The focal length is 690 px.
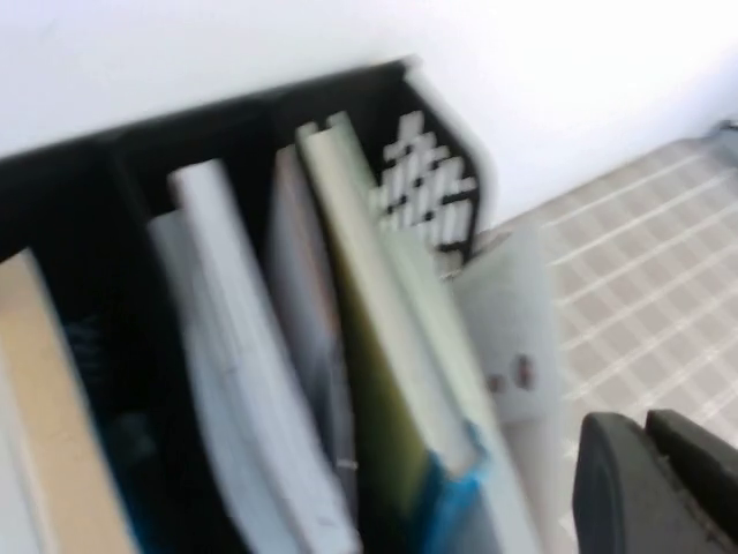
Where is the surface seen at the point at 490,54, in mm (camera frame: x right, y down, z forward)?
(87, -162, 487)

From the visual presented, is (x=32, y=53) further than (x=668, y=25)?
No

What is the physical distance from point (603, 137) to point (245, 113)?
0.425 meters

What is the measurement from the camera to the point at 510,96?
54.1 cm

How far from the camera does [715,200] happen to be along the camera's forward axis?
2.901 feet

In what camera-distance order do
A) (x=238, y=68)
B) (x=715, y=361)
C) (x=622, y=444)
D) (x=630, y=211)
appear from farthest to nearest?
(x=630, y=211), (x=715, y=361), (x=238, y=68), (x=622, y=444)

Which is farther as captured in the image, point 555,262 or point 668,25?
point 555,262

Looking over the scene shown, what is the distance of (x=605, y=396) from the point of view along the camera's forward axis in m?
0.671

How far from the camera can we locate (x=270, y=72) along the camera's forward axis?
1.286 ft

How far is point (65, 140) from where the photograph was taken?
35.7 cm

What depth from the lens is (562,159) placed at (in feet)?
2.216

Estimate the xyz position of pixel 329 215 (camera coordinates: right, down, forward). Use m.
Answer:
(-0.020, -0.039, 0.381)

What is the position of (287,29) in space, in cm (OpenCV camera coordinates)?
(-4.1, -13.8, 37.4)

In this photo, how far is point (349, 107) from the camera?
447mm

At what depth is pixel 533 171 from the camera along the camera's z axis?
65.9 cm

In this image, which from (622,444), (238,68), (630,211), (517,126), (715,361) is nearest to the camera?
(622,444)

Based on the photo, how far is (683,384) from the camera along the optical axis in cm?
69.4

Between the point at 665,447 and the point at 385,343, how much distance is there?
0.819 ft

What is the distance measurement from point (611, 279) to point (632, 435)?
2.324 ft

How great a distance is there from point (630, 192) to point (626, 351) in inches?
9.79

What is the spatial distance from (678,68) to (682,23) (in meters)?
0.069

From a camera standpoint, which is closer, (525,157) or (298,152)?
(298,152)
